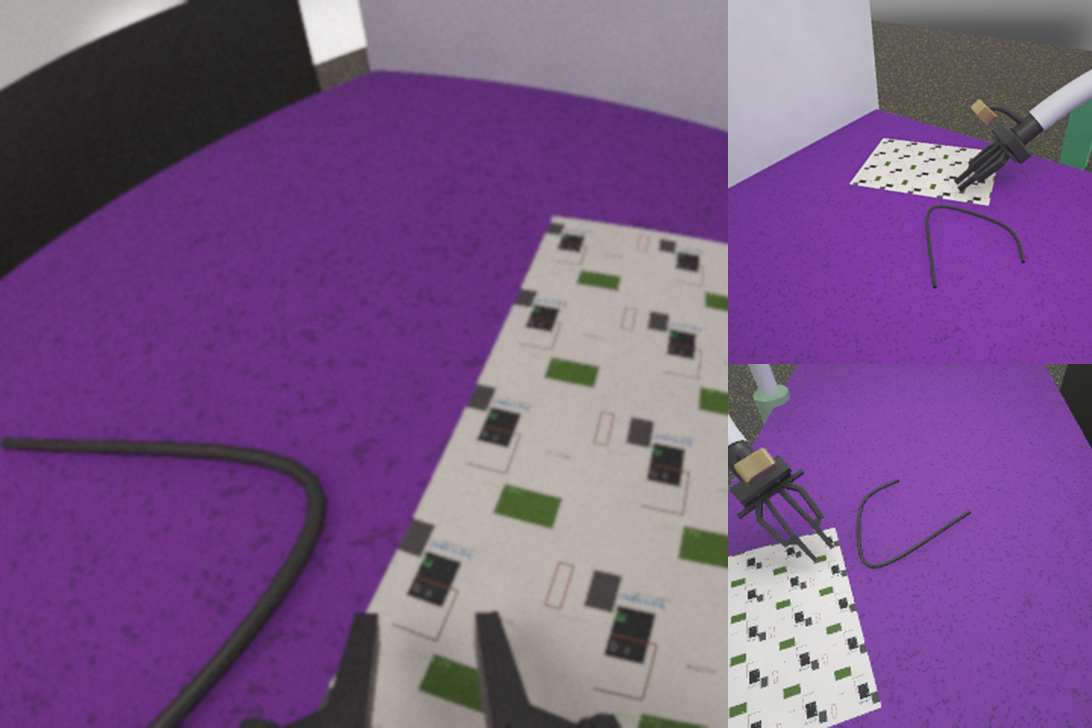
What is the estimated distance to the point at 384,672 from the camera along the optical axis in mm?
136

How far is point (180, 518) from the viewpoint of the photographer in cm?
19.2

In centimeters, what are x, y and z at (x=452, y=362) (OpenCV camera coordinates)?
(3.6, 0.0, 21.5)

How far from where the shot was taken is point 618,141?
13.11 inches

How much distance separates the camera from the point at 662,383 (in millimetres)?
181

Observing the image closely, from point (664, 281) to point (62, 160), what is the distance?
63.6 centimetres

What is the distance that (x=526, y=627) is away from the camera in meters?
0.135

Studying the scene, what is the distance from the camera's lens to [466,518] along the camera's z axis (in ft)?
0.541

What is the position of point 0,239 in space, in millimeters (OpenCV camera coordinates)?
(-443, -145, 528)

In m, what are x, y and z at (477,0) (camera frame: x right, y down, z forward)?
(0.099, -0.355, 0.424)

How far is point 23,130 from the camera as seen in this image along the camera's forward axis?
1.607 feet

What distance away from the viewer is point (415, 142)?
38.9 centimetres

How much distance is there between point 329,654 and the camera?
0.144 metres

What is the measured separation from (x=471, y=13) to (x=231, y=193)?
0.300m
